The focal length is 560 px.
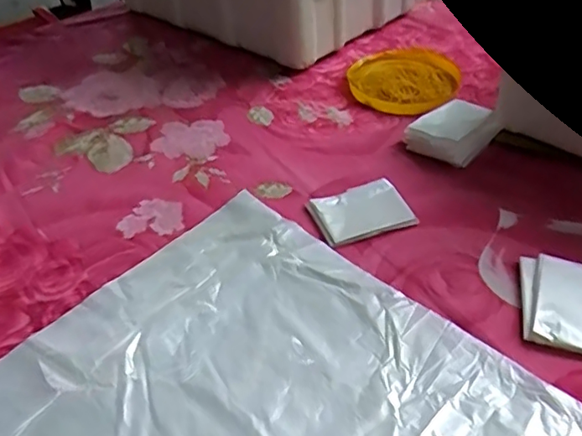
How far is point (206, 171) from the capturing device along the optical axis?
570 mm

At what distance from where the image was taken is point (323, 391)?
0.378 metres

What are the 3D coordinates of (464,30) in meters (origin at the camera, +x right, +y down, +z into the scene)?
(0.235, -0.254, 0.752)

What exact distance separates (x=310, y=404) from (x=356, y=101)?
0.382 m

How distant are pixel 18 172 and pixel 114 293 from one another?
0.728ft

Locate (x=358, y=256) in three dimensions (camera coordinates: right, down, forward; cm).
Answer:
(5.8, 3.3, 47.3)

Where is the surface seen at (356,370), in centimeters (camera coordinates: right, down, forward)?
(4.6, 10.6, 38.8)

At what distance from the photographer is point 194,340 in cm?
41.3

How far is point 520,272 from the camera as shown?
1.463 ft

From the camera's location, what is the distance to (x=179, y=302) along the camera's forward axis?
441mm

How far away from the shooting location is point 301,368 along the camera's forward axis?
39.4 cm

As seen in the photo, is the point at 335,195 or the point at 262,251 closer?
the point at 262,251

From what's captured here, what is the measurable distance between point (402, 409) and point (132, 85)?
20.52 inches

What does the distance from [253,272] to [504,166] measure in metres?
0.280

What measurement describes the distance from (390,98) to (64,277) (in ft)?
1.294

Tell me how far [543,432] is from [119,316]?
12.15 inches

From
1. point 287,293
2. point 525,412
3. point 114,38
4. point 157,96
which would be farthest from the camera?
point 114,38

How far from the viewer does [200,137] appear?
60.9cm

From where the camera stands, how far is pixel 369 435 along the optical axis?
0.353 metres

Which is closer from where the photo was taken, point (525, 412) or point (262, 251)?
point (525, 412)

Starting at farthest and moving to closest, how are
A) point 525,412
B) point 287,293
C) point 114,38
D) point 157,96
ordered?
point 114,38 > point 157,96 > point 287,293 > point 525,412

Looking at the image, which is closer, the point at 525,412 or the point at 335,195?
the point at 525,412

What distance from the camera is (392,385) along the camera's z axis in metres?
0.380
